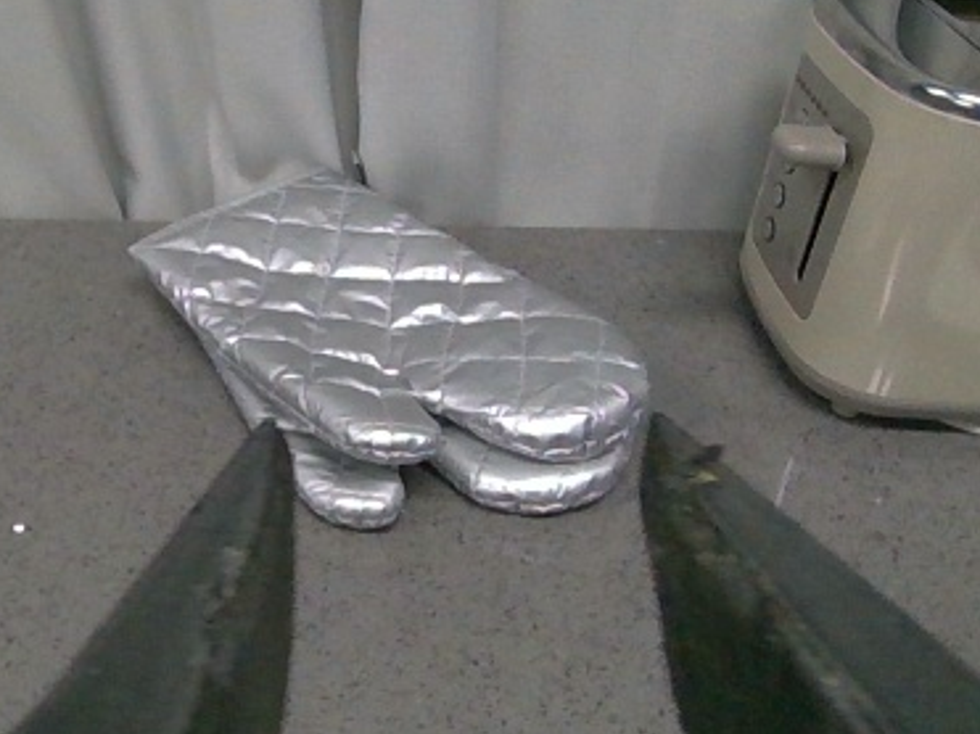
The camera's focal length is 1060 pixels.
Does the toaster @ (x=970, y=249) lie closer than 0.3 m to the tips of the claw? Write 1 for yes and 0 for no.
0
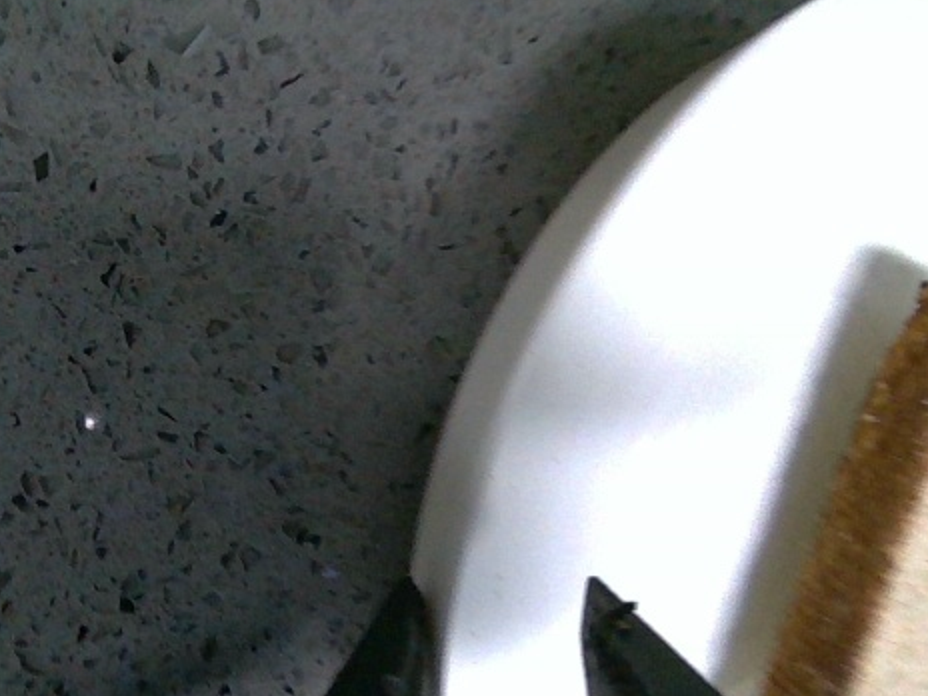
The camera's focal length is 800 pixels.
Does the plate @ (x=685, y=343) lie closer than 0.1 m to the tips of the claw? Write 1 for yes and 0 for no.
1
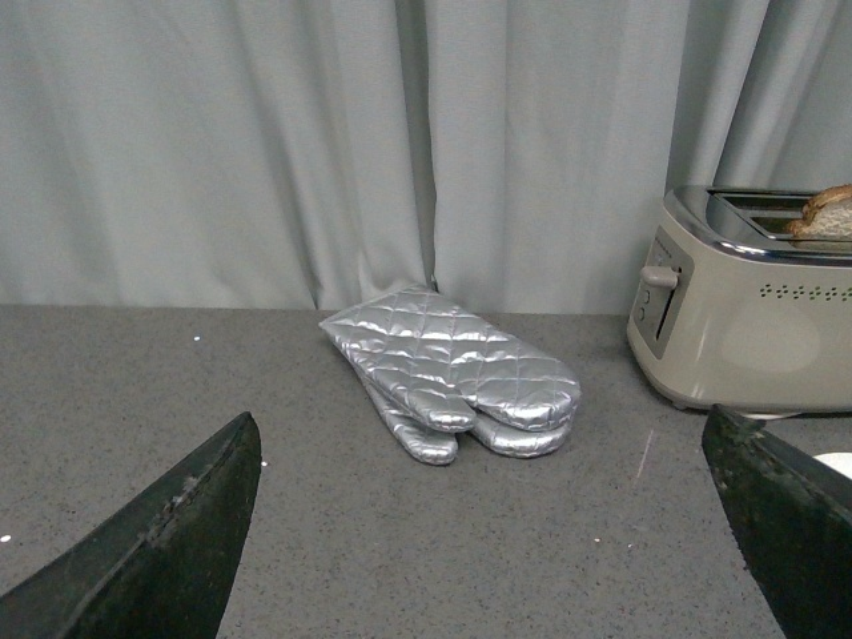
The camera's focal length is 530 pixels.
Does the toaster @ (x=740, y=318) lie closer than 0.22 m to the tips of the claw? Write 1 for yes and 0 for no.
0
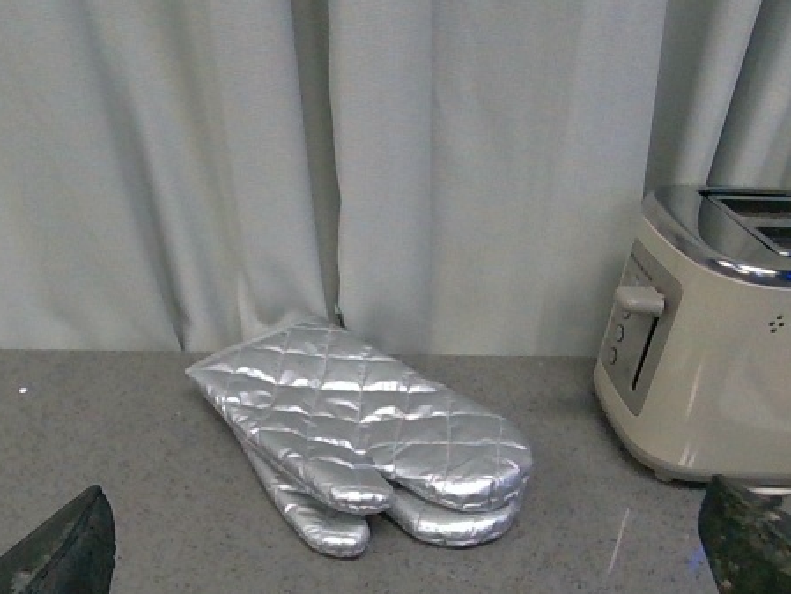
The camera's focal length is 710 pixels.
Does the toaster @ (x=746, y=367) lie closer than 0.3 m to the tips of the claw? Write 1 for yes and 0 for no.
0
